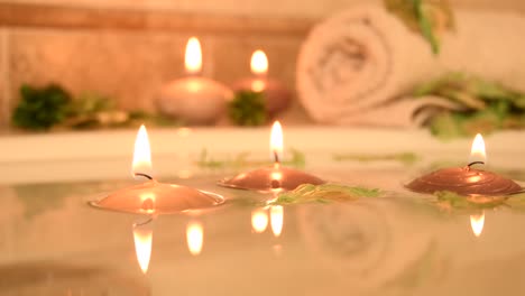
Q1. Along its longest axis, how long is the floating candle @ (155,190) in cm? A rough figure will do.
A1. Physically, the floating candle @ (155,190) is about 5 cm in length.

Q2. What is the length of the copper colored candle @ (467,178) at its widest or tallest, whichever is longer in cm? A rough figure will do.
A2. The longest side of the copper colored candle @ (467,178) is approximately 5 cm.

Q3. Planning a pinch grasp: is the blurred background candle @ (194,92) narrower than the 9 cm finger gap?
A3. yep

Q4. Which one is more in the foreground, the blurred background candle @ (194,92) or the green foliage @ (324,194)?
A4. Comparing how far the blurred background candle @ (194,92) and the green foliage @ (324,194) are from the camera, the nearer is the green foliage.

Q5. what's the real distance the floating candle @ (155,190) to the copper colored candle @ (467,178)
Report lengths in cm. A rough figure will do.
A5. A straight line from the floating candle @ (155,190) to the copper colored candle @ (467,178) would be 13 cm long.

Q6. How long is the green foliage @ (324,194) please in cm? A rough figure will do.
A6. The estimated length of the green foliage @ (324,194) is 4 cm.

